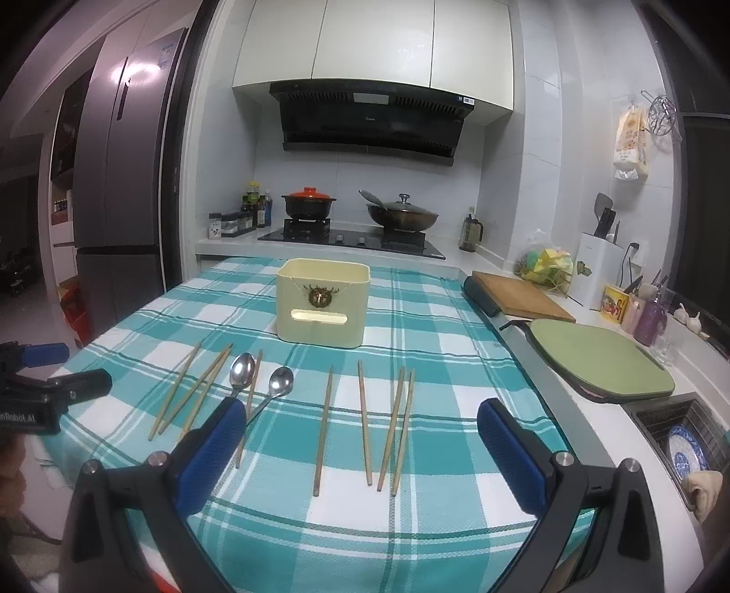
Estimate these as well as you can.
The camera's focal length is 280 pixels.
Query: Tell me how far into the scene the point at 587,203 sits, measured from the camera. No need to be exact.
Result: about 72 cm
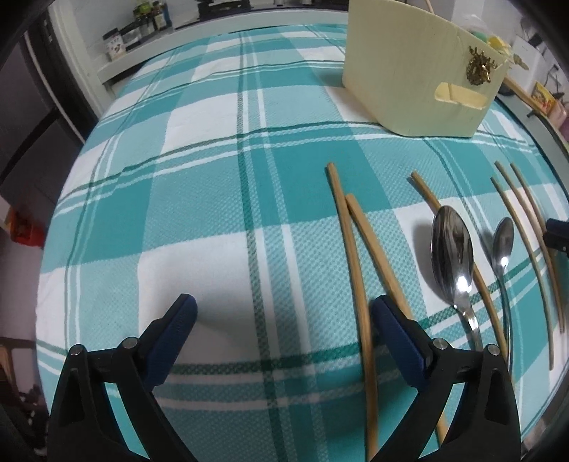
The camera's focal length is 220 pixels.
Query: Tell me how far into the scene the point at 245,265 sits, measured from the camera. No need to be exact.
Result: about 12 cm
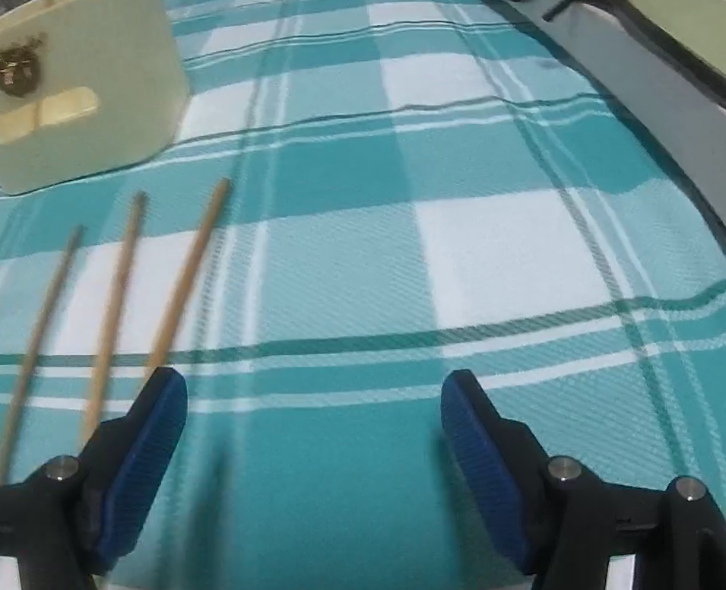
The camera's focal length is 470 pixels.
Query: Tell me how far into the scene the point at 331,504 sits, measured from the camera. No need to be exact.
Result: about 14 cm
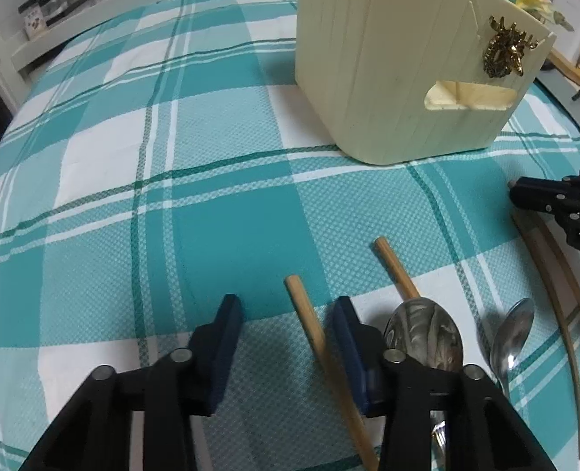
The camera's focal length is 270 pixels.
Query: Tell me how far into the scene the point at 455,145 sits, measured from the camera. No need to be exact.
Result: about 16 cm
